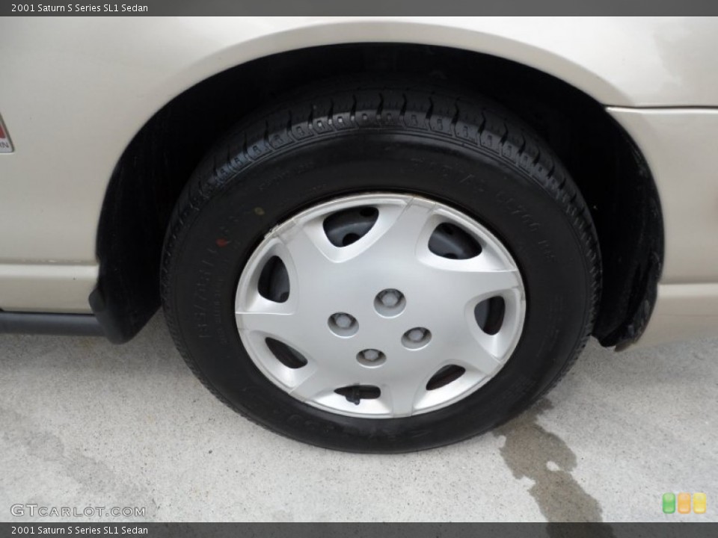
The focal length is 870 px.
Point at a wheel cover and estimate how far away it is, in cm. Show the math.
Position in the image: (381, 305)
Endpoints: (237, 308), (524, 303)
Apparent size = sqrt((524 - 237)**2 + (308 - 303)**2) = 287 px
True size ~ 39.1 cm
Depth = focal length * true size / apparent size = 870 * 39.1 / 287 = 118.5 cm
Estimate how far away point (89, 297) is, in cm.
120.3
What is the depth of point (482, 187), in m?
1.09
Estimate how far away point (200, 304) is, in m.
1.19
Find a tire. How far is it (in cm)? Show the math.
Position in the image: (380, 176)
Endpoints: (161, 275), (598, 257)
Apparent size = sqrt((598 - 161)**2 + (275 - 257)**2) = 437 px
True size ~ 57.5 cm
Depth = focal length * true size / apparent size = 870 * 57.5 / 437 = 114.5 cm
